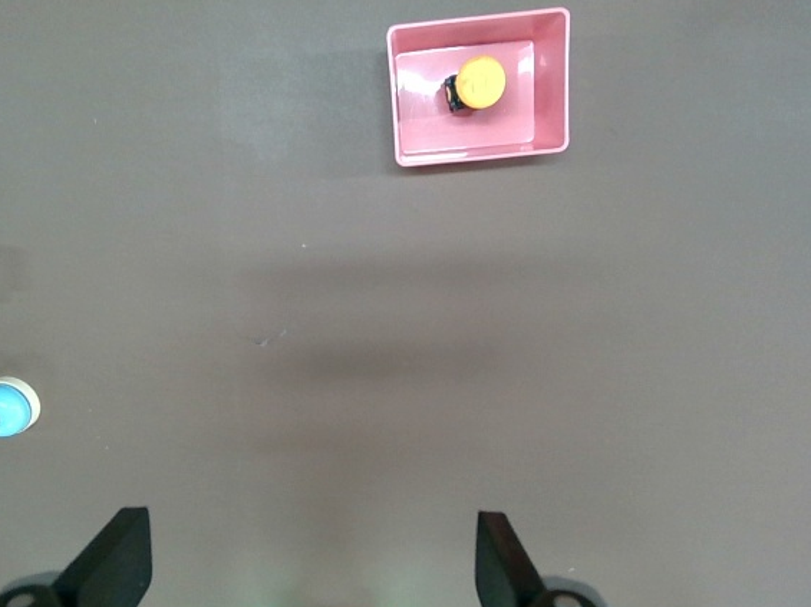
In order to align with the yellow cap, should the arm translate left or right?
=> Right.
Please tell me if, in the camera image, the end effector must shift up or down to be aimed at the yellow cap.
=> Up.
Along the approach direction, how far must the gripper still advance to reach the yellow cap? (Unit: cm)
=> 29.7 centimetres.
